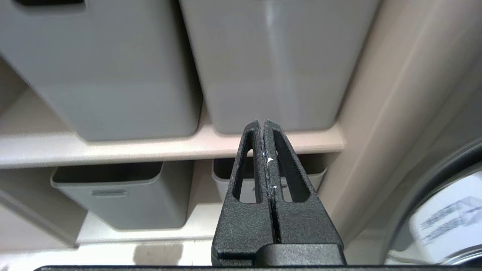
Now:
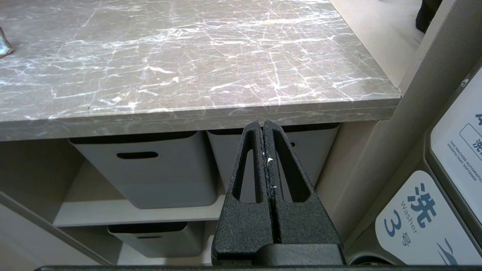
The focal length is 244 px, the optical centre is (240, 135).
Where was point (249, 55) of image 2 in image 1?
out of view
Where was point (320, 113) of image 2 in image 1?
out of view
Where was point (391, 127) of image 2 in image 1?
out of view
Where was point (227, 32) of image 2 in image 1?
out of view
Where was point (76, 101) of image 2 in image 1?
out of view
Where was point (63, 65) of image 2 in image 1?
out of view
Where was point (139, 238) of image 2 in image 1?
[94, 193]
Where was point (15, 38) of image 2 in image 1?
out of view
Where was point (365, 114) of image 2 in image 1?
out of view
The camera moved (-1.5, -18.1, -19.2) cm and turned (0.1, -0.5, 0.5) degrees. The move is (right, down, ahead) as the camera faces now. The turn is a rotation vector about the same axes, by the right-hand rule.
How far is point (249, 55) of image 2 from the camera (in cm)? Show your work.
Match in image 1: out of view, so can't triangulate
Depth by eye: about 37.1 cm
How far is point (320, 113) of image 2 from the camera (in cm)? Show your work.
Match in image 1: out of view, so can't triangulate
Depth by eye: about 30.5 cm
